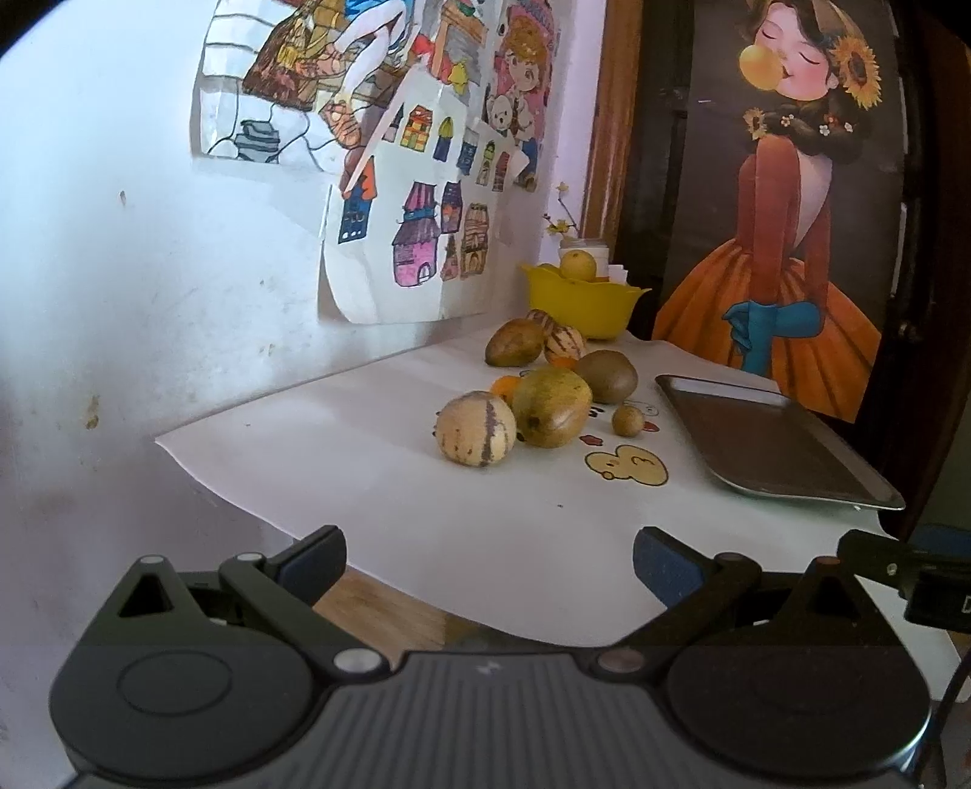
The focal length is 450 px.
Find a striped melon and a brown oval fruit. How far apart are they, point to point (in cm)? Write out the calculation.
Striped melon: at (477, 423), depth ≈ 25.6 cm
Brown oval fruit: at (551, 401), depth ≈ 28.6 cm
Offset in the image plane ≈ 4.8 cm
Depth offset = 28.6 - 25.6 = 3.0 cm
Total distance = √(offset in the image plane² + depth offset²) = √(4.8² + 3.0²) = 5.7 cm
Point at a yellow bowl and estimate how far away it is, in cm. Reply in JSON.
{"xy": [595, 308], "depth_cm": 65.7}
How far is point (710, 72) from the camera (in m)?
0.730
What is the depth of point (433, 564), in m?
0.187
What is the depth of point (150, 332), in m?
0.209
